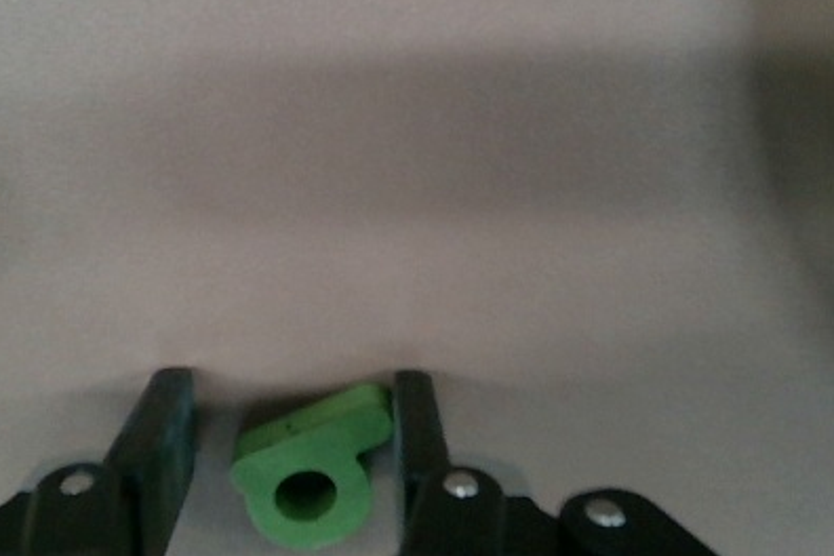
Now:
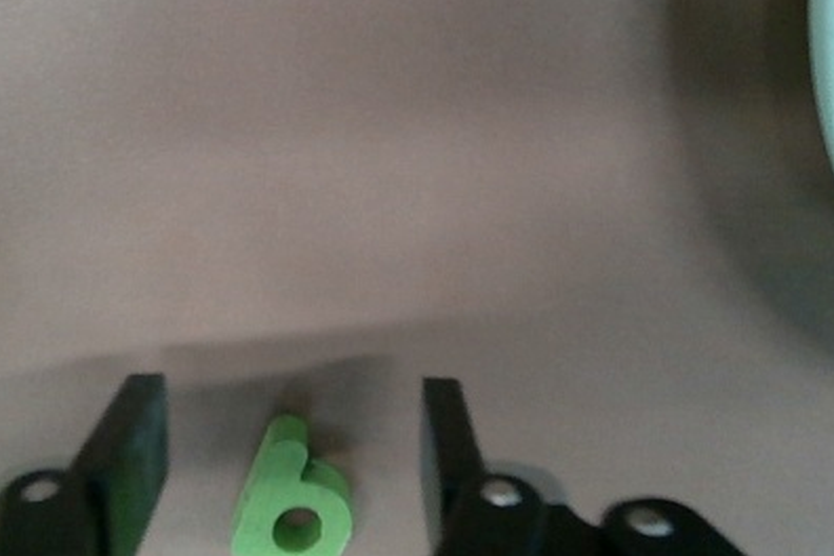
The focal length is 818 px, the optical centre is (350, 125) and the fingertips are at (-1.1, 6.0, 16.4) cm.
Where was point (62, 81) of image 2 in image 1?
[91, 10]
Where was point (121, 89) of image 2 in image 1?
[153, 24]
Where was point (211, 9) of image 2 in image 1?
out of view
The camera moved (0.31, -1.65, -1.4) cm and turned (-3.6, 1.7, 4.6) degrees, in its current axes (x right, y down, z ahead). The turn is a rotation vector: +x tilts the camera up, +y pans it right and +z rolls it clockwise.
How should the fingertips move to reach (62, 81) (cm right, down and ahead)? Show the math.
Match in image 1: (91, 10)
Lens distortion: small
Without the rotation = (91, 10) rotated by (3.6, -1.7, -4.6) degrees = (51, -22)
Shift in y = -22 - 81 = -103 px
Pixels from centre = -22 - 125 = -147 px
Depth = (focal length · move down - pixels from centre · move ahead) / shift = (818 · (-1.65) - (-147) · (-1.4)) / (-103) = (-1349.7 - 205.8) / (-103) = -1555.5 / (-103) = 15.1 cm
Right of the camera = (x - centre x) · depth / focal length = (62 - 350) · 15.1 / 818 = -5.3 cm
Down from the camera = (y - centre y) · depth / focal length = (81 - 125) · 15.1 / 818 = -0.8 cm
From the fingertips = (right, down, depth) - fingertips = (-5.3, -0.8, 15.1) - (-1.1, 6.0, 16.4) = (-4.2, -6.8, -1.3) cm
Between the fingers? no
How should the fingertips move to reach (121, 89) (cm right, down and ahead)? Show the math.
Match in image 1: (153, 24)
Lens distortion: small
Without the rotation = (153, 24) rotated by (3.6, -1.7, -4.6) degrees = (115, -12)
Shift in y = -12 - 89 = -101 px
Pixels from centre = -12 - 125 = -137 px
Depth = (focal length · move down - pixels from centre · move ahead) / shift = (818 · (-1.65) - (-137) · (-1.4)) / (-101) = (-1349.7 - 191.8) / (-101) = -1541.5 / (-101) = 15.3 cm
Right of the camera = (x - centre x) · depth / focal length = (121 - 350) · 15.3 / 818 = -4.3 cm
Down from the camera = (y - centre y) · depth / focal length = (89 - 125) · 15.3 / 818 = -0.7 cm
From the fingertips = (right, down, depth) - fingertips = (-4.3, -0.7, 15.3) - (-1.1, 6.0, 16.4) = (-3.2, -6.7, -1.1) cm
Between the fingers? no
